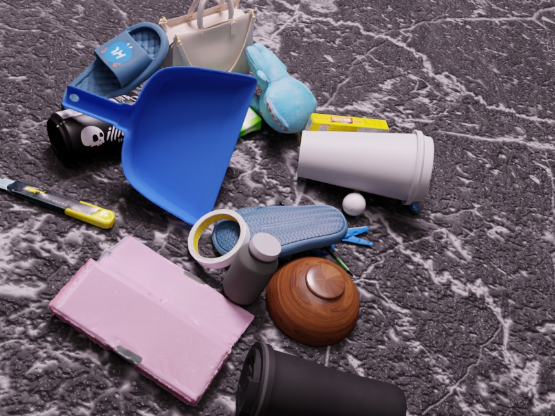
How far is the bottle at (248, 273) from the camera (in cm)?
84.7
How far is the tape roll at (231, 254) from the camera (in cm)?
89.2
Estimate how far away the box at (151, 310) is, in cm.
80.9
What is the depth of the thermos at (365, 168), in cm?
103.9
